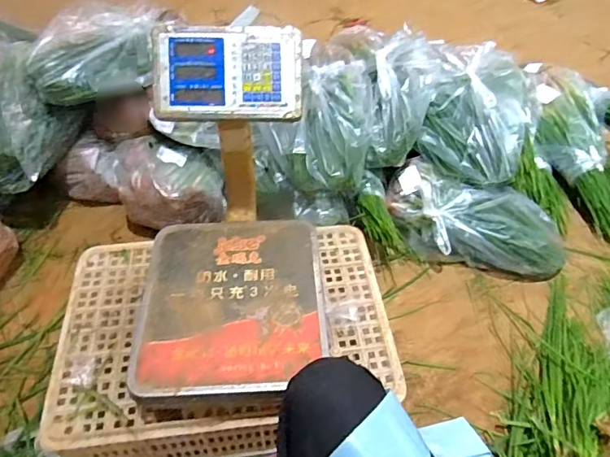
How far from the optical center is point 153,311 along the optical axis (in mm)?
762

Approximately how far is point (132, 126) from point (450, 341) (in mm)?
940

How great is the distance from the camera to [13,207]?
1.263 metres

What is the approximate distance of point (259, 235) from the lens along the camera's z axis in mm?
877

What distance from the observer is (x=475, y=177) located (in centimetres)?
116.3

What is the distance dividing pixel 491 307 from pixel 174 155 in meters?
0.834

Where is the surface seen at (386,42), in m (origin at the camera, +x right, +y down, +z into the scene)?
(0.205, -0.465, 1.189)

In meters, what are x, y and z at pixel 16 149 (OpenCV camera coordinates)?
(-0.623, -0.171, 1.027)

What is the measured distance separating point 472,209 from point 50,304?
3.253ft

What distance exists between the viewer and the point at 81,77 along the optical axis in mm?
1067

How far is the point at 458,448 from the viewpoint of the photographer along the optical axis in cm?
88.1

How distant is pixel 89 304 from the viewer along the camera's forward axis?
34.61 inches

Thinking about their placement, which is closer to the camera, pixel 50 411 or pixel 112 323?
pixel 50 411

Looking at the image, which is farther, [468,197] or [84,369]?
[468,197]

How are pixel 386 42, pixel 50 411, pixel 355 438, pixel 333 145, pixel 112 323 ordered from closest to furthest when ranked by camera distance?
pixel 355 438 < pixel 50 411 < pixel 112 323 < pixel 333 145 < pixel 386 42

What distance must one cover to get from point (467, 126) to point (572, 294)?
47.0 centimetres

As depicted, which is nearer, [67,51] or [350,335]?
[350,335]

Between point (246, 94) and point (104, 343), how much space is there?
0.486m

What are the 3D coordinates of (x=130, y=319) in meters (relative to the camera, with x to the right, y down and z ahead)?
(-0.309, 0.161, 0.842)

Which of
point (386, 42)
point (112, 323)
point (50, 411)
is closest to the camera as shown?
point (50, 411)

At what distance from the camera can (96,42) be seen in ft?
3.619

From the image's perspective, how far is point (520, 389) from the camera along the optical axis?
95.2 centimetres

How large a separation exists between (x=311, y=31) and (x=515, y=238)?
53.36 inches
